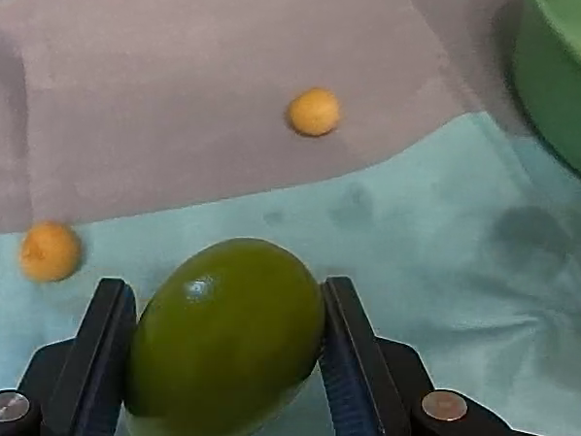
### If arms enter from the left and right edges of the photo and the nearer arm always does the grasp, should the left arm take the small tan round fruit at (51,251)?
Yes

### Which statement about distance from the camera is true: the yellow-green round fruit at (224,344) is nearer or the small tan round fruit at (51,251) is nearer?
The yellow-green round fruit is nearer

### Supposing the image were spun a quarter turn twice, would the yellow-green round fruit at (224,344) lie to the left or right of the small tan round fruit at (51,251)?
Left

